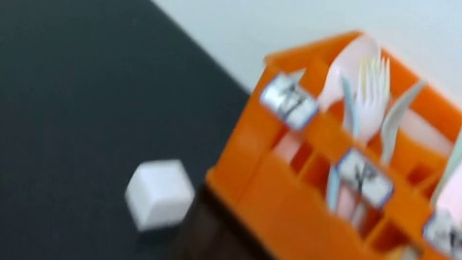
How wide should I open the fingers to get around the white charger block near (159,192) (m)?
~0.048 m

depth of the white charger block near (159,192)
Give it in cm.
~41.1 cm

